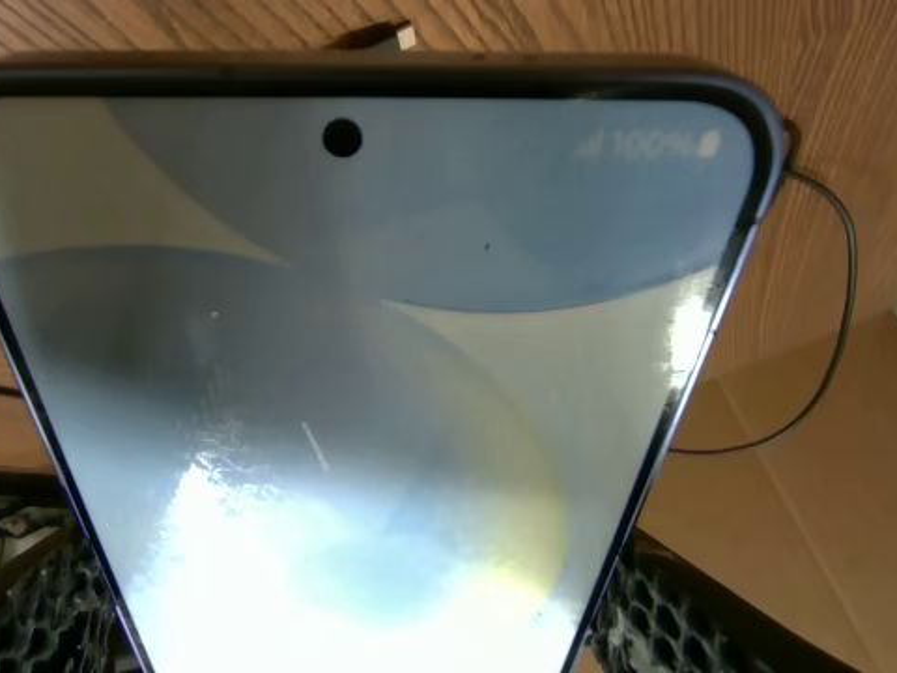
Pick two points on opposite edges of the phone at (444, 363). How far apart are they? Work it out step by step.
True size ≈ 7.6 cm
Endpoints: (12, 363), (699, 363)
Apparent size = 699 − 12 = 687 px
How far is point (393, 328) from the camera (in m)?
0.07
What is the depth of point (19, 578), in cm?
7.0
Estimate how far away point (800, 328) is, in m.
0.72
